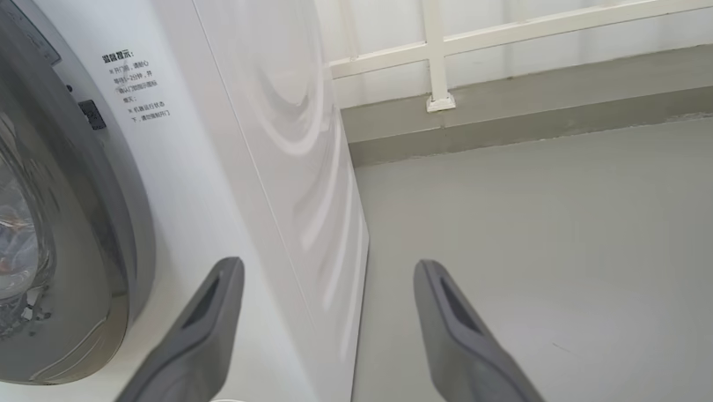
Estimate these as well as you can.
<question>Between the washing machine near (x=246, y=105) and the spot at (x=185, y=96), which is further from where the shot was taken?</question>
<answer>the washing machine near (x=246, y=105)</answer>
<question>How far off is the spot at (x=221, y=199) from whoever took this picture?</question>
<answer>~29.9 centimetres</answer>
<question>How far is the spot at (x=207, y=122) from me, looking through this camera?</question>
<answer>~27.7 centimetres</answer>
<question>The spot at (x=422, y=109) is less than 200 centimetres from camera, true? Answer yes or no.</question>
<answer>yes</answer>
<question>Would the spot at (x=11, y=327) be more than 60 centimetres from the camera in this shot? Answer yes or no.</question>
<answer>no</answer>
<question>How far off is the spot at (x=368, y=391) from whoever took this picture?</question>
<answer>~53.0 centimetres</answer>
